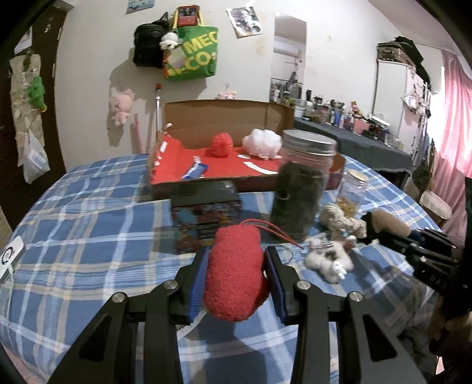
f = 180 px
Query: Which of the red sponge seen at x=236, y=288 or the red yarn ball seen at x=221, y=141 would a wiper moving downward from the image's top border reach sooner?
Result: The red yarn ball
Query: If the camera fired its flash, would the red sponge catch more of that light than the red yarn ball?
Result: Yes
Query: If y grows downward from the top of the photo, does the red yarn ball have a bigger y than the red sponge?
Result: No
